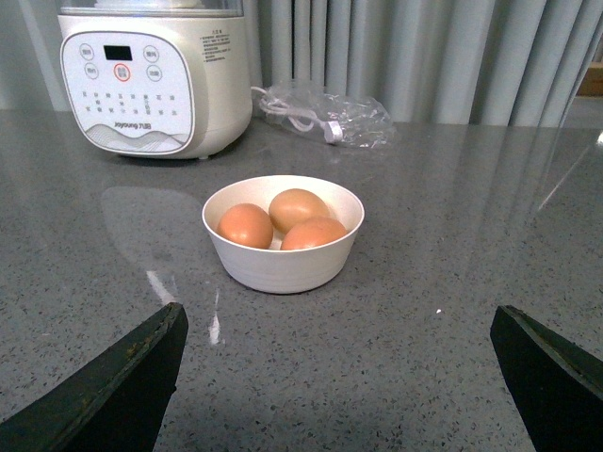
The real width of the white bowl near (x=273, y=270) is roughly 96 millimetres.
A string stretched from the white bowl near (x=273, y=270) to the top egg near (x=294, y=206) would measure 69 millimetres.
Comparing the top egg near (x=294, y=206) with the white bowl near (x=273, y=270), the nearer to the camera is the white bowl.
